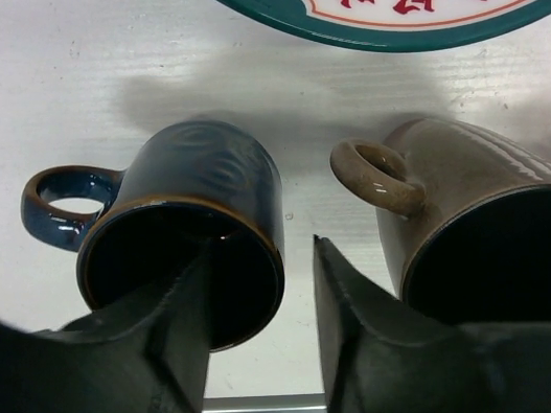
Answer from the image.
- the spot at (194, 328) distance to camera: 10.3 cm
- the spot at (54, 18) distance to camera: 15.9 cm
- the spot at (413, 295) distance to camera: 12.7 cm
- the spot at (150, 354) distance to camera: 7.0 cm
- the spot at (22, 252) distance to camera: 22.1 cm
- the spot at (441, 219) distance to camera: 10.9 cm
